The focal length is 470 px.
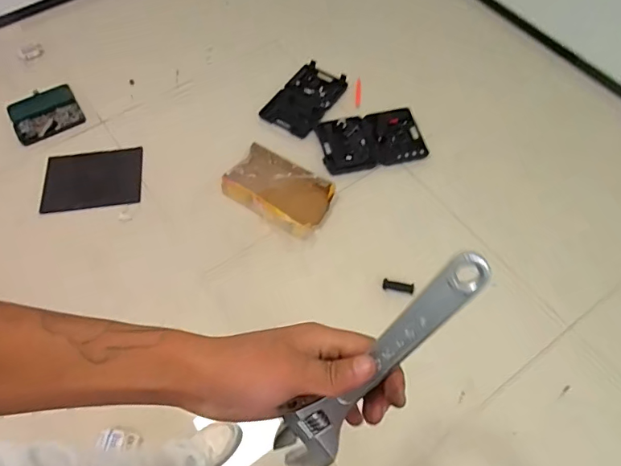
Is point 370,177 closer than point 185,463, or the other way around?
point 185,463

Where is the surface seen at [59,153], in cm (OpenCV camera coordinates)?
(-91.1, -29.0, 171.6)

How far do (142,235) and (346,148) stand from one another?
0.781m

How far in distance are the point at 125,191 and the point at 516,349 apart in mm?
1349

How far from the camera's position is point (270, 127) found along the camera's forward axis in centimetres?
182.0

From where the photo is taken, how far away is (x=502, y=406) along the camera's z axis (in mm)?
1300

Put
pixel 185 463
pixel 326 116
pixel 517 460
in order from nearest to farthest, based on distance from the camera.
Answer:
pixel 185 463
pixel 517 460
pixel 326 116

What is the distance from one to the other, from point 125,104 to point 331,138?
2.731ft

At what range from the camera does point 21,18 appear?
203.2cm

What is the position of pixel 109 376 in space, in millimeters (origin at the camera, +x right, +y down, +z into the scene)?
(-126, 90, 297)

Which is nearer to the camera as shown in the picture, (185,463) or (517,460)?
(185,463)

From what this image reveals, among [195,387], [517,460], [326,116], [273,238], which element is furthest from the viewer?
[326,116]

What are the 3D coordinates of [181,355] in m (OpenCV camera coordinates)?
(-0.080, 0.076, 0.295)

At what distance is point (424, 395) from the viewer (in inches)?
54.28

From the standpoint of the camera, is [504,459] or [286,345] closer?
[286,345]

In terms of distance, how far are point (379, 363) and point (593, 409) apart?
1.299 meters

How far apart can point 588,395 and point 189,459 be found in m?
1.073

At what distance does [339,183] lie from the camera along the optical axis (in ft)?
5.471

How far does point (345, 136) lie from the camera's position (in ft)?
5.838

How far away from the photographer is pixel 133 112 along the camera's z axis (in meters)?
1.881

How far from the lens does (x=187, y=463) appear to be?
3.541 ft

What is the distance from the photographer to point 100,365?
0.296 metres

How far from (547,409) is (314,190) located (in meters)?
0.942
